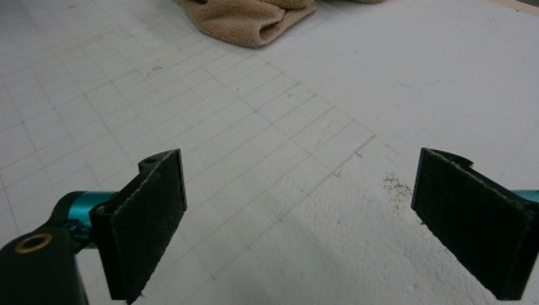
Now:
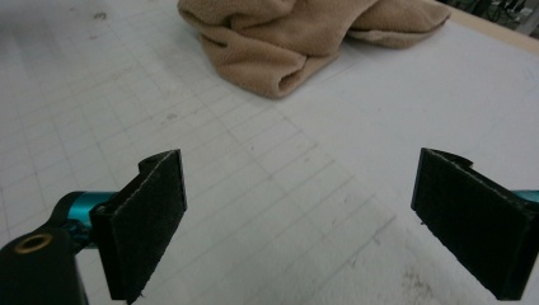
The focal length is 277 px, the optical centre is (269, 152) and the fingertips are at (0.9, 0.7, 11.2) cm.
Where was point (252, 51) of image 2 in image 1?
[232, 4]
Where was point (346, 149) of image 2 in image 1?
[327, 84]
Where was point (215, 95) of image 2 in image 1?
[198, 49]
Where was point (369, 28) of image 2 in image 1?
out of view
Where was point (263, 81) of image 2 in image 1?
[245, 30]
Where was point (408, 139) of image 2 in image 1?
[384, 74]
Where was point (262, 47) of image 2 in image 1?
[241, 1]
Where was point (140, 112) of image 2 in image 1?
[125, 66]
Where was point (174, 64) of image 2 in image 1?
[157, 25]
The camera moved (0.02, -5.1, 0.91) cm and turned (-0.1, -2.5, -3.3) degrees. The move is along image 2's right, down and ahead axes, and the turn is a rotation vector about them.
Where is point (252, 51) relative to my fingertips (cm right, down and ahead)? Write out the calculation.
In image 1: (232, 4)
Lens distortion: small
Without the rotation = (232, 4) rotated by (0.1, 2.5, 3.3) degrees = (253, 2)
Disparity in y = 2 - 51 = -49 px
Pixels from centre = 2 - 152 = -150 px
Depth = (focal length * move down - pixels from centre * move ahead) / disparity = (277 * (-5.1) - (-150) * 0.91) / (-49) = (-1412.7 - (-136.5)) / (-49) = -1276.2 / (-49) = 26.0 cm
Right of the camera = (x - centre x) * depth / focal length = (252 - 269) * 26.0 / 277 = -1.6 cm
Down from the camera = (y - centre y) * depth / focal length = (51 - 152) * 26.0 / 277 = -9.5 cm
From the fingertips = (right, down, depth) - fingertips = (-1.6, -9.5, 26.0) - (0.9, 0.7, 11.2) = (-2.5, -10.2, 14.8) cm
Would the fingertips close on that exact spot? no
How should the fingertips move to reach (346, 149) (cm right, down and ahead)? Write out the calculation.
In image 1: (327, 84)
Lens distortion: small
Without the rotation = (327, 84) rotated by (0.1, 2.5, 3.3) degrees = (344, 87)
Disparity in y = 87 - 149 = -62 px
Pixels from centre = 87 - 152 = -65 px
Depth = (focal length * move down - pixels from centre * move ahead) / disparity = (277 * (-5.1) - (-65) * 0.91) / (-62) = (-1412.7 - (-59.15)) / (-62) = -1353.55 / (-62) = 21.8 cm
Right of the camera = (x - centre x) * depth / focal length = (346 - 269) * 21.8 / 277 = 6.1 cm
Down from the camera = (y - centre y) * depth / focal length = (149 - 152) * 21.8 / 277 = -0.2 cm
From the fingertips = (right, down, depth) - fingertips = (6.1, -0.2, 21.8) - (0.9, 0.7, 11.2) = (5.2, -0.9, 10.6) cm
Would the fingertips close on that exact spot? no
